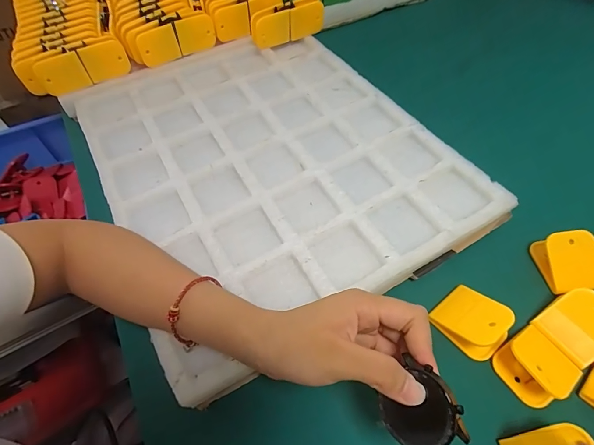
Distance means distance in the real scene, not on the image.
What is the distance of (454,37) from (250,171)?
437mm

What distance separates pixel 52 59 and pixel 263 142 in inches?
11.50

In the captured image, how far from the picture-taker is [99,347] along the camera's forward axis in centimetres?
68.6

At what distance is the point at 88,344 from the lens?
68.6 cm

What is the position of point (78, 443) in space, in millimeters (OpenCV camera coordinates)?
(-283, 286, 447)

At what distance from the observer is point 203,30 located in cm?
50.6

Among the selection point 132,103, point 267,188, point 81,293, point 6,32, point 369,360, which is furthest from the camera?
point 6,32

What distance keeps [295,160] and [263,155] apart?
0.123 feet

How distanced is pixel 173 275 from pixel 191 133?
0.22 meters

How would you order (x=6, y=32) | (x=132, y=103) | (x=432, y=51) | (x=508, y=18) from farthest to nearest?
(x=6, y=32) > (x=508, y=18) > (x=432, y=51) > (x=132, y=103)

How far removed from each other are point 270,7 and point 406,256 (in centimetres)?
41.0

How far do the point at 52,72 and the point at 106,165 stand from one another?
0.16 m

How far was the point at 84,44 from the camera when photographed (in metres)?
0.45

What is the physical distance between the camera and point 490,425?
265 mm

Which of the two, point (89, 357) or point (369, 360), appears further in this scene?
point (89, 357)

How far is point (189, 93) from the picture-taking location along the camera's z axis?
47.1cm

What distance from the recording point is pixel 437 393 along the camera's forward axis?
192 millimetres

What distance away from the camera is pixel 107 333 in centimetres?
70.3

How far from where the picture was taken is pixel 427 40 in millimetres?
550

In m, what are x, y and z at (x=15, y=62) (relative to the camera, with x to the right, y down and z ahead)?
(-0.356, -0.203, 0.439)

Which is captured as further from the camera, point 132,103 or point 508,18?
point 508,18

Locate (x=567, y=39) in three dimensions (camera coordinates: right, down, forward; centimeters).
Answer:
(46.3, -31.3, 59.2)

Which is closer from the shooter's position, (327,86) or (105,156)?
(105,156)
